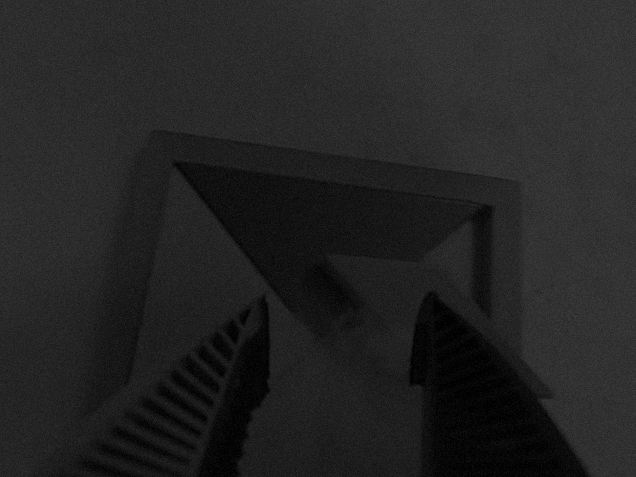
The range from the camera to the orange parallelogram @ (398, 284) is 0.176 meters.
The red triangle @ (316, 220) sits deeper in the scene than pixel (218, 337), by 0.072 meters.
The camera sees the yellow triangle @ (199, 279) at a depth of 0.173 meters.
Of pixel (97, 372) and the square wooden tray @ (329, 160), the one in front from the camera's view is pixel (97, 372).
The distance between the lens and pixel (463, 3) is 0.224 meters.
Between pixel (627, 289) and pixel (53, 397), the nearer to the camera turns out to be pixel (53, 397).
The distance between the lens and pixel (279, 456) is 0.168 meters.
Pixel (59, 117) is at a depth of 0.188 meters.
